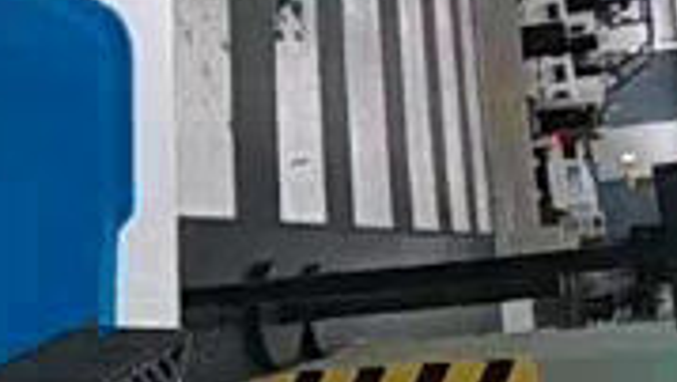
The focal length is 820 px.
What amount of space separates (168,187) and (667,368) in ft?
6.200

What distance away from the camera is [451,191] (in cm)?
531.0

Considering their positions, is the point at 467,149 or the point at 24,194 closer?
the point at 24,194

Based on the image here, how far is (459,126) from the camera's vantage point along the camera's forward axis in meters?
5.772

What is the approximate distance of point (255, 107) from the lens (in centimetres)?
271.7

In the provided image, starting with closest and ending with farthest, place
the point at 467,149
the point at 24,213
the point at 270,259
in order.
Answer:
the point at 24,213
the point at 270,259
the point at 467,149

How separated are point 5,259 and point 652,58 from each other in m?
6.200

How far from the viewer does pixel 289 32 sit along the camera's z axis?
9.946 feet

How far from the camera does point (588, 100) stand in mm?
6254

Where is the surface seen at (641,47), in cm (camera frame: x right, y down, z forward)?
(233.0, -109.7, 600.2)

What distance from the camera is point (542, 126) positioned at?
6.431 m

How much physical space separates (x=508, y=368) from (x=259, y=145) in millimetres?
1043

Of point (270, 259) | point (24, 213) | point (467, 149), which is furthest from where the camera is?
point (467, 149)

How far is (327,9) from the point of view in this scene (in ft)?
11.245

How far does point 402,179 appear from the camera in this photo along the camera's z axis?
4.238m

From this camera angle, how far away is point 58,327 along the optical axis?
48.0 cm

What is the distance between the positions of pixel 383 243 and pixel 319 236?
78.7 centimetres

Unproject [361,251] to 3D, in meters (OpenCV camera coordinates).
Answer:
(0.110, 0.249, 3.567)

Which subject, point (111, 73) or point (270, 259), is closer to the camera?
point (111, 73)

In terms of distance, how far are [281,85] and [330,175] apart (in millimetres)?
523

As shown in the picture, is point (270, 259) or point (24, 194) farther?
point (270, 259)

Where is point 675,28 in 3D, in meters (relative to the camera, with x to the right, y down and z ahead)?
(2.551, -1.222, 5.844)

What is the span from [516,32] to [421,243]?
2.590 m
